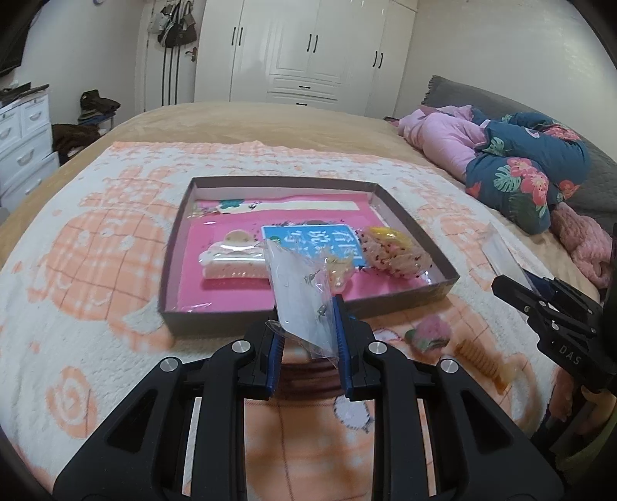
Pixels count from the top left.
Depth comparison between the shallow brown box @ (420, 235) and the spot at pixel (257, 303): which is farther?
shallow brown box @ (420, 235)
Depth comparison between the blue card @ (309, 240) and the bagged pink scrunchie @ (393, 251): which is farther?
blue card
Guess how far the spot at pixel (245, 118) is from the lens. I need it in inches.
33.0
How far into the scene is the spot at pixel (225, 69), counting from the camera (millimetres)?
1837
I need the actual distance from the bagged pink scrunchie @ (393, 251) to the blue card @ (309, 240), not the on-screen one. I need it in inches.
4.0
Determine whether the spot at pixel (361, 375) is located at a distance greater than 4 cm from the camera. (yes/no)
Yes.
